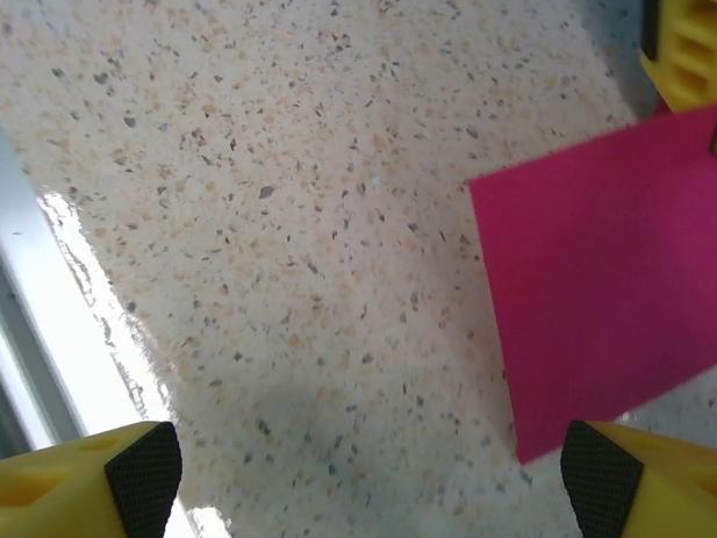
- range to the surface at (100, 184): 14.1 centimeters.
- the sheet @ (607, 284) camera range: 13.6 centimeters.
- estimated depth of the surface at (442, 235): 15.1 centimeters.
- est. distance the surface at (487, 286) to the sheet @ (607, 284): 3.6 centimeters.
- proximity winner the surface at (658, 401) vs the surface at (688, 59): The surface at (688, 59).
